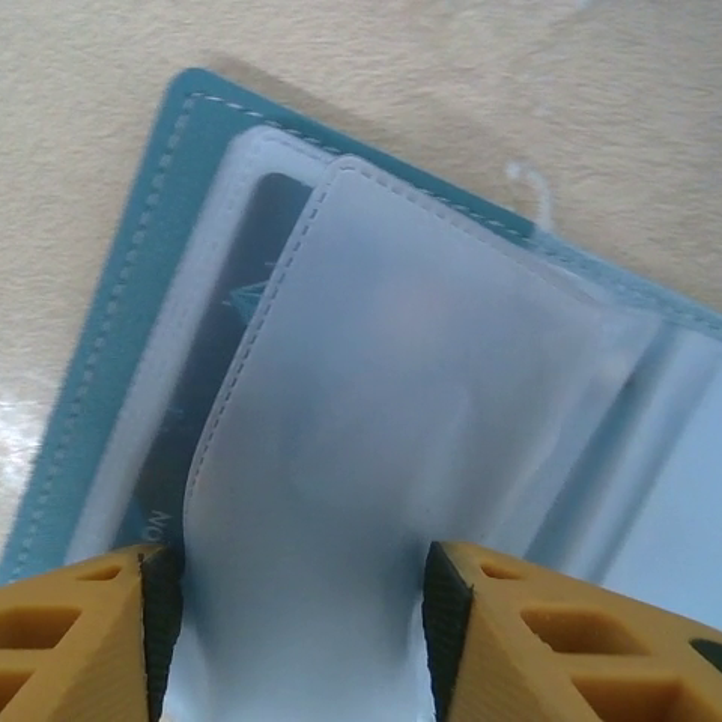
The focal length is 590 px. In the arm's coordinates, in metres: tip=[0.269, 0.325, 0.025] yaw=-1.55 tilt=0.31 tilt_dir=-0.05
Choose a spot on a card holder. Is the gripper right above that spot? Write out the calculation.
Card holder: pixel (139, 263)
Where the gripper would land: (301, 563)
Gap right in the image ≈ -0.026 m
Gap up in the image ≈ 0.049 m
Image right, in the arm's axes = (cos(yaw), sin(yaw)) = (cos(-1.55), sin(-1.55)) = (0.021, -1.000)
Image up, in the arm's axes = (-sin(yaw), cos(yaw)) = (1.000, 0.021)
Move = gap right · image right + gap up · image up = -0.026 · (0.021, -1.000) + 0.049 · (1.000, 0.021) = (0.048, 0.027) m
New position = tip + move = (0.269, 0.325) + (0.048, 0.027) = (0.317, 0.352) m
Length of the move = √(0.048² + 0.027²) = 0.055 m
Lined up (within 0.02 m)? 0.055 ≥ 0.02, so no
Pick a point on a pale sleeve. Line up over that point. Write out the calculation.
Pale sleeve: pixel (421, 378)
Where the gripper would land: (301, 563)
Gap right in the image ≈ 0.019 m
Gap up in the image ≈ 0.031 m
Image right, in the arm's axes = (cos(yaw), sin(yaw)) = (cos(-1.55), sin(-1.55)) = (0.021, -1.000)
Image up, in the arm's axes = (-sin(yaw), cos(yaw)) = (1.000, 0.021)
Move = gap right · image right + gap up · image up = 0.019 · (0.021, -1.000) + 0.031 · (1.000, 0.021) = (0.031, -0.018) m
New position = tip + move = (0.269, 0.325) + (0.031, -0.018) = (0.300, 0.307) m
Length of the move = √(0.031² + (-0.018)²) = 0.036 m
Lined up before the move (within 0.02 m)? 0.036 ≥ 0.02, so no
